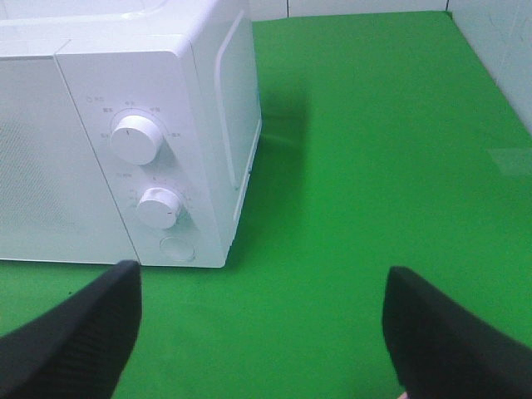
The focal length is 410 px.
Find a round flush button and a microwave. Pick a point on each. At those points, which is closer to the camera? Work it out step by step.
Round flush button: pixel (178, 249), depth ≈ 41.4 cm
Microwave: pixel (130, 107), depth ≈ 31.4 cm
Compare the depths: 31.4 < 41.4
Closer: microwave
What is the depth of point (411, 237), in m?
0.448
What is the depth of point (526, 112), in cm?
59.6
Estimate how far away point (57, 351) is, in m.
0.077
